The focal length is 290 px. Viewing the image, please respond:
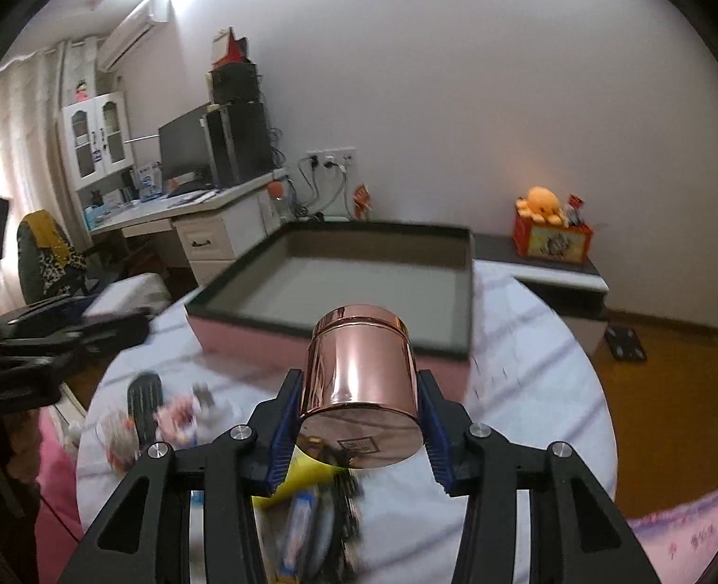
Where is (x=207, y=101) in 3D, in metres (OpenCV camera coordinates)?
(-0.870, -1.117, 1.245)

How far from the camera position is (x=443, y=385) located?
0.200 meters

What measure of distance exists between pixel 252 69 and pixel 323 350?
1.457 metres

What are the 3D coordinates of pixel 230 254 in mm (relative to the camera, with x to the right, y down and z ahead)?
(-510, -153, 1068)

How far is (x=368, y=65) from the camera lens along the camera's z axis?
3.200ft

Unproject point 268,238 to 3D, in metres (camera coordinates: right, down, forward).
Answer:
(-0.131, -0.079, 0.405)

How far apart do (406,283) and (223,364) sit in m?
0.235

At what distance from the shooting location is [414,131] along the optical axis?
110.1 cm

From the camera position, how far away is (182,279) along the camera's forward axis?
6.707 ft

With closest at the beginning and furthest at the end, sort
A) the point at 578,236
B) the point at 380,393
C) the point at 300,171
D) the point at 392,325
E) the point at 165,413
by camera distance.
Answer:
the point at 380,393 < the point at 392,325 < the point at 165,413 < the point at 578,236 < the point at 300,171

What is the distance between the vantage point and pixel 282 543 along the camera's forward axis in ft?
0.393

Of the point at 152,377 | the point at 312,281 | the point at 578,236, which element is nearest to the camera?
the point at 152,377

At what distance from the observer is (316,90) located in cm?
109.8

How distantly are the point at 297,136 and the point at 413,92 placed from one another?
590 mm

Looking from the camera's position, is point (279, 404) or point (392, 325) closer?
point (279, 404)

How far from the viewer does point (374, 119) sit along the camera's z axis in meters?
1.118

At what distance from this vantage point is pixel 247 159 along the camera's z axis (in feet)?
3.660

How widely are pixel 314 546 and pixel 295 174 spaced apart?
1483 mm

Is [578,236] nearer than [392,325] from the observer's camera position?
No

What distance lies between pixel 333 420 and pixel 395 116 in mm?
1293

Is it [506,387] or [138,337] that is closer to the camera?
[138,337]

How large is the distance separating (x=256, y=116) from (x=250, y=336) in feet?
4.160

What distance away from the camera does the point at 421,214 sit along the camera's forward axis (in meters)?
1.305
